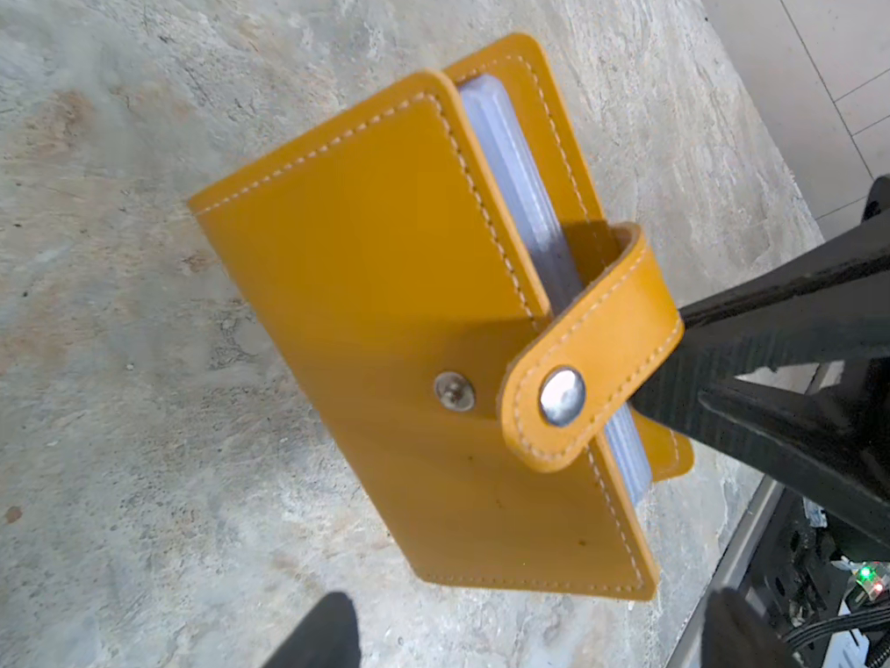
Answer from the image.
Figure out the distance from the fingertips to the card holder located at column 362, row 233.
65 mm.

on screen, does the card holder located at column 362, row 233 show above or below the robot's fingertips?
Above.

